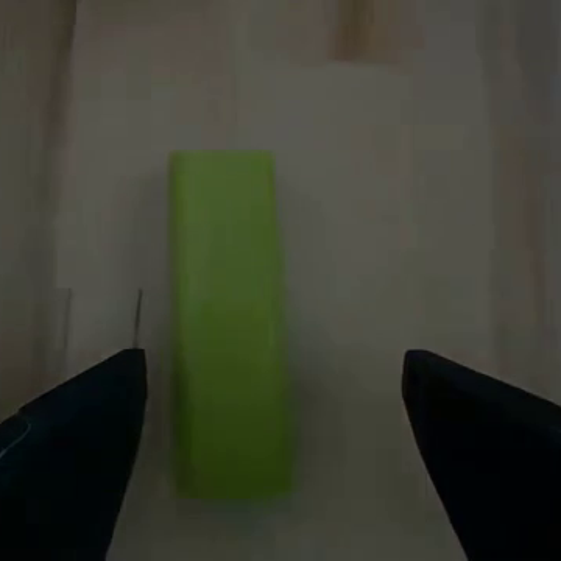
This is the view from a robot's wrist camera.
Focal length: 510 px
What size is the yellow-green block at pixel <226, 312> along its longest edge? 7.3 centimeters
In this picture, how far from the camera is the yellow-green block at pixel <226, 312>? 10.6 centimeters
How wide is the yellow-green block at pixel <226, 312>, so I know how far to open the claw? 2.3 centimeters
